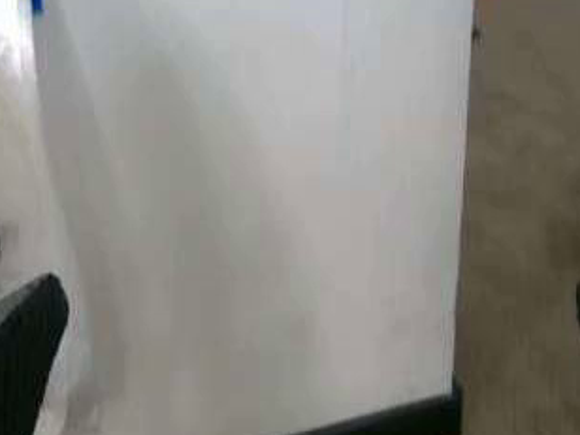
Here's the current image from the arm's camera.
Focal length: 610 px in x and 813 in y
> Point (151, 296) is further than point (70, 394) by how much? Roughly is fine. Reply in plain English.
Approximately 0.15 m.
> Point (554, 0) is further than point (311, 106) by how much? Roughly is fine. Reply in plain English.
Approximately 1.78 m.
> Point (524, 96) is further than point (59, 34) by how much? Roughly is fine. Reply in plain English.
Approximately 1.12 m.
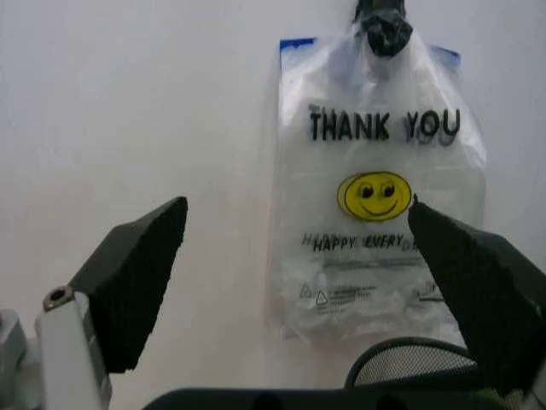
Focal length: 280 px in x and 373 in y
> Point (308, 342) is further than point (333, 235) by how much? Roughly is fine. Reply in plain English.
Approximately 0.09 m.
